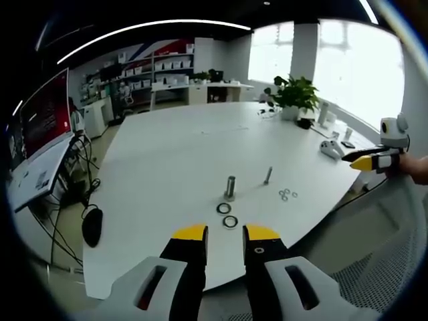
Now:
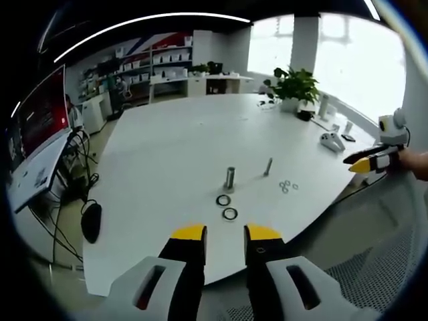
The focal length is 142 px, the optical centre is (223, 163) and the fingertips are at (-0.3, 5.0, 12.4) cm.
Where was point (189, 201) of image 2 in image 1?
[190, 208]
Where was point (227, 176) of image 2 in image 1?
[228, 185]
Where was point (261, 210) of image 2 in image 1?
[261, 218]
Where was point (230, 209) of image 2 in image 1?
[231, 217]
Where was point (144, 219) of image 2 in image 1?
[144, 224]
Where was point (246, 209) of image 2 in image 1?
[246, 217]
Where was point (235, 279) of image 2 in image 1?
[236, 285]
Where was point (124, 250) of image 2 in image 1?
[124, 254]
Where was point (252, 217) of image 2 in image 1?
[252, 222]
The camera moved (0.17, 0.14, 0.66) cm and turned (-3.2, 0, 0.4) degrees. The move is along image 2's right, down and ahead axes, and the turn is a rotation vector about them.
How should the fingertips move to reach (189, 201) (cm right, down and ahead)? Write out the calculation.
Same point in image 1: (190, 208)
Lens distortion: small
Without the rotation = (190, 208) rotated by (3.2, 0, -0.4) degrees = (191, 200)
Shift in x = 191 - 189 = 2 px, too small to triangulate
Depth: about 32.7 cm
Right of the camera: about -8.2 cm
Down from the camera: about 9.3 cm
Offset = (right, down, depth) - fingertips = (-8.2, 9.3, 32.7) - (-0.3, 5.0, 12.4) = (-7.9, 4.3, 20.3) cm
Between the fingers? no
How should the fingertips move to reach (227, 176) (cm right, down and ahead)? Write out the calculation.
Same point in image 1: (228, 185)
Lens distortion: small
Without the rotation = (228, 185) rotated by (3.2, 0, -0.4) degrees = (228, 177)
Shift in x = 228 - 227 = 1 px, too small to triangulate
Depth: about 33.0 cm
Right of the camera = (x - centre x) * depth / focal length = (227 - 223) * 33.0 / 142 = 0.9 cm
Down from the camera = (y - centre y) * depth / focal length = (176 - 163) * 33.0 / 142 = 3.0 cm
Offset = (right, down, depth) - fingertips = (0.9, 3.0, 33.0) - (-0.3, 5.0, 12.4) = (1.2, -2.0, 20.6) cm
Between the fingers? no
